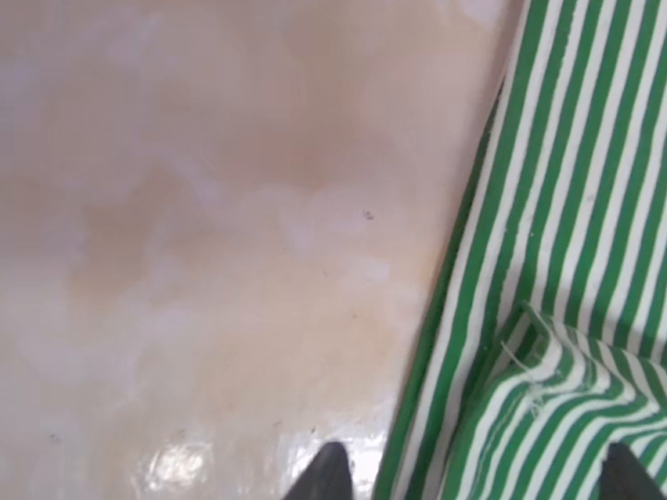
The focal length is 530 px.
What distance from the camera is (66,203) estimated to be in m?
0.14

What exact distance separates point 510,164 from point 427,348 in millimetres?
55

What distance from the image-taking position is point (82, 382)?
15.4 centimetres

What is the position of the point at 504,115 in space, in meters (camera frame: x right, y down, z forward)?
(0.048, -0.035, 0.140)

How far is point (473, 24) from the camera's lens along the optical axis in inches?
5.32

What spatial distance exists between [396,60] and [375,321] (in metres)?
0.07

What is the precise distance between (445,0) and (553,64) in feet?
0.12

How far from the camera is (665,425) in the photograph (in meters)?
0.15

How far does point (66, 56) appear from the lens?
0.14 meters

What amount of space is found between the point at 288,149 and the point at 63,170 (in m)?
0.05

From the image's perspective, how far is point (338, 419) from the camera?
0.16 meters

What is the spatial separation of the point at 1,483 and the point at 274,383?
0.208 ft

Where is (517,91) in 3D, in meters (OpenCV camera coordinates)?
(0.051, -0.041, 0.138)

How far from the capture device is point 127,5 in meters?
0.14

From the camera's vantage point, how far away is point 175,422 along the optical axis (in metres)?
0.16

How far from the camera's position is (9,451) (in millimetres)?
157

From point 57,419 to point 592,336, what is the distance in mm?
143

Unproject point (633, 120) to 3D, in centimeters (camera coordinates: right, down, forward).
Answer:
(9.0, -3.6, 14.1)
